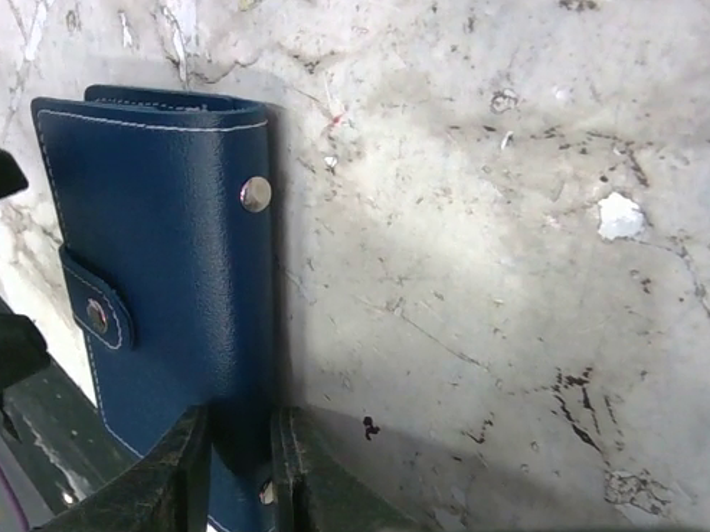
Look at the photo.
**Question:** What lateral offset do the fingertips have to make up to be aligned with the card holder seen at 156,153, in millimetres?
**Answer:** 16 mm to the left

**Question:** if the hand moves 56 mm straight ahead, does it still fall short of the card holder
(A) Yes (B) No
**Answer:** B

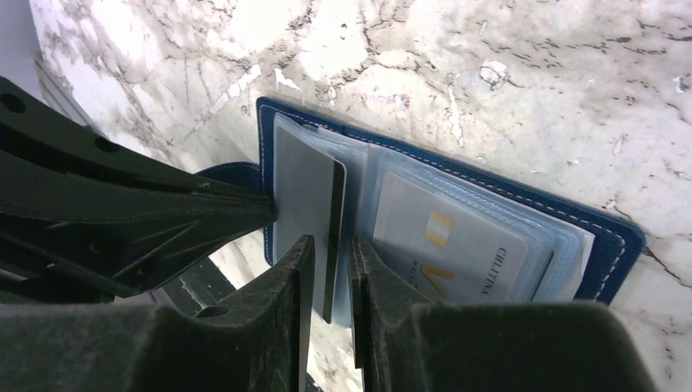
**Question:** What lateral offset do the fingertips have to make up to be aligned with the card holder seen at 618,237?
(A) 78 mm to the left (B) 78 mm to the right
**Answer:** B

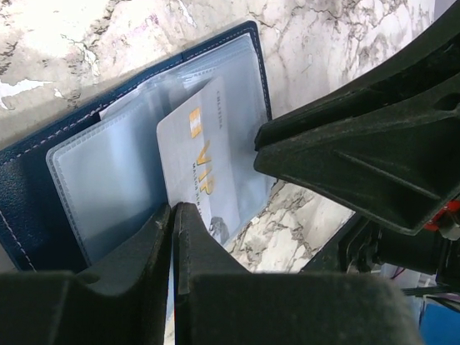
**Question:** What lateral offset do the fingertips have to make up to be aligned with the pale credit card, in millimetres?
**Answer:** 8 mm to the right

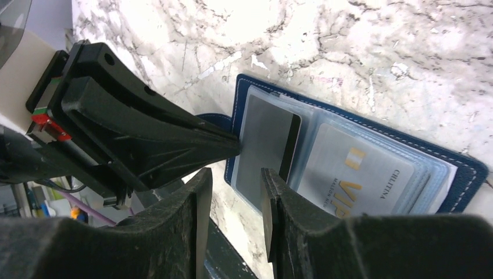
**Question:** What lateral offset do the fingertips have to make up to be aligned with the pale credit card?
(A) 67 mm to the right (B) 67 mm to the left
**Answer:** A

